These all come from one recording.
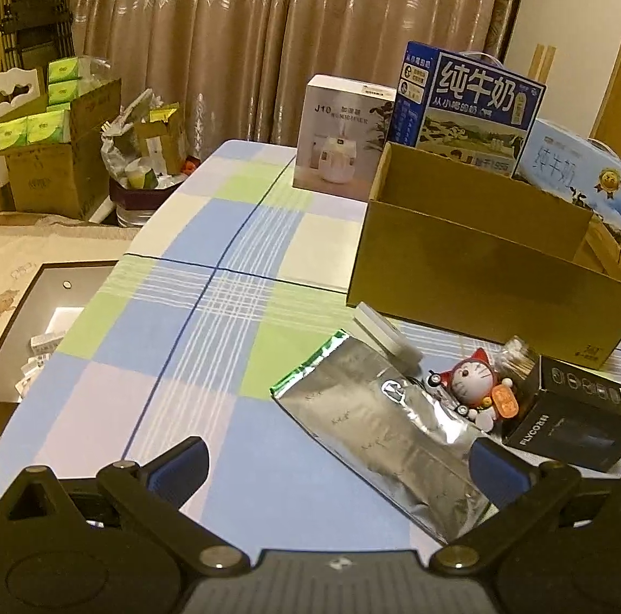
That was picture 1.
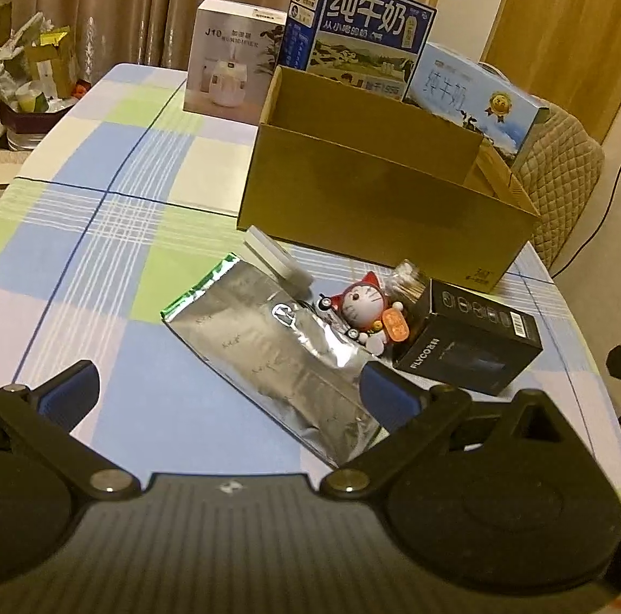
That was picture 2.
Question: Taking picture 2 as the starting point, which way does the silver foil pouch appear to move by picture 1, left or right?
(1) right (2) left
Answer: 1

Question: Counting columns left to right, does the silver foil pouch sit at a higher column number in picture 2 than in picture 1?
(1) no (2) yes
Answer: 1

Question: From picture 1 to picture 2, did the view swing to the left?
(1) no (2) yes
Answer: 1

